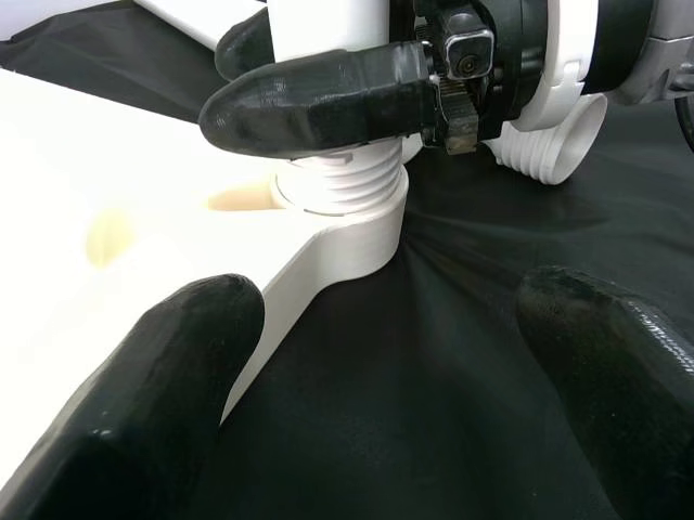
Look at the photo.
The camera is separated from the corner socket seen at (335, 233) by 0.154 meters.
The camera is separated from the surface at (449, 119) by 0.116 meters.
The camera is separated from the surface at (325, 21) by 0.112 meters.
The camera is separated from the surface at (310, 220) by 0.154 meters.
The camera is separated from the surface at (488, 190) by 0.220 meters.
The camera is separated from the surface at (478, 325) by 0.165 meters.
